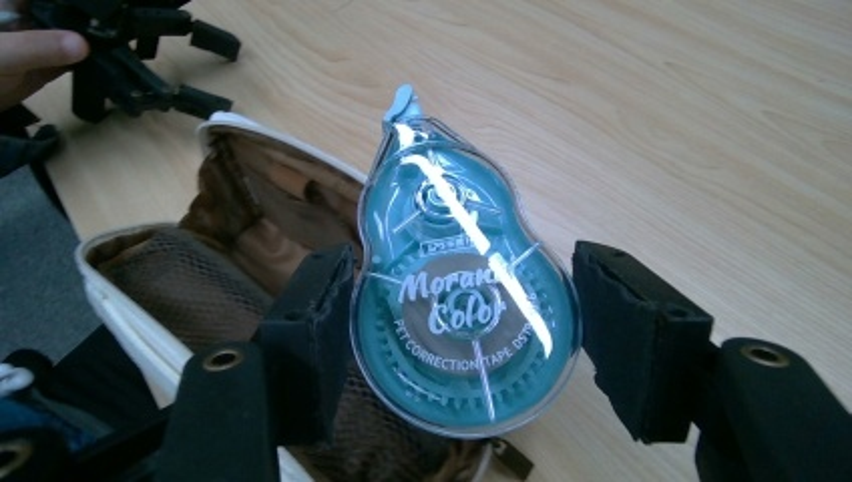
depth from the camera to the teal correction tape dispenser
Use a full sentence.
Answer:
The range from the camera to the teal correction tape dispenser is 7.7cm.
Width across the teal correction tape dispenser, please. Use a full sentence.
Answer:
The real width of the teal correction tape dispenser is roughly 3.9cm.
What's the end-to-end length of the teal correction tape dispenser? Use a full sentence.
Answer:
Judging from the image, the teal correction tape dispenser is about 5.7cm long.
